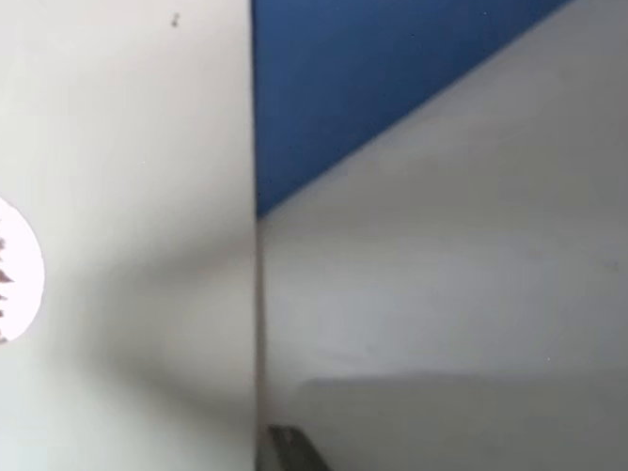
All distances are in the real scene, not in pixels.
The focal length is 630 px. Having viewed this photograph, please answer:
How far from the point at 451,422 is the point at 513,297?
0.02 metres

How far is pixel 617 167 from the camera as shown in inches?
3.29

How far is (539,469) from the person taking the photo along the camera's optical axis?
0.308 ft

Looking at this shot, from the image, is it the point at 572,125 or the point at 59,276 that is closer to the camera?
the point at 572,125

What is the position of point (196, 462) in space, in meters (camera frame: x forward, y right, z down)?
(0.114, -0.021, 0.035)

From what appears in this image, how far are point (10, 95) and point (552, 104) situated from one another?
78 mm

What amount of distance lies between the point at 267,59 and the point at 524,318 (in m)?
0.04

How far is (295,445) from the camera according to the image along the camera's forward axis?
0.10 m

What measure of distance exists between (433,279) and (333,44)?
0.03 m

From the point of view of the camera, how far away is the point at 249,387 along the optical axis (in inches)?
4.27

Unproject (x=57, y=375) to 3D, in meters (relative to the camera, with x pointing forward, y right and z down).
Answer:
(0.117, -0.047, 0.025)

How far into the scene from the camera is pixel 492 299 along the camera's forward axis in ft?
0.30

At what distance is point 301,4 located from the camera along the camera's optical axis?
0.289 feet

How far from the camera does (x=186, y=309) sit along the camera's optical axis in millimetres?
107

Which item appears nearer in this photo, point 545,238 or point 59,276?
point 545,238

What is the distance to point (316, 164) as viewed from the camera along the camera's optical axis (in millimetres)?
95

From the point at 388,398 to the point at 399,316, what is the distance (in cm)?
1.1

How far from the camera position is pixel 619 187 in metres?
0.08

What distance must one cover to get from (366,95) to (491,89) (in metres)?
0.01

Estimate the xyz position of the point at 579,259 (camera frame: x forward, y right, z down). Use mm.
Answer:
(87, 28, 1)
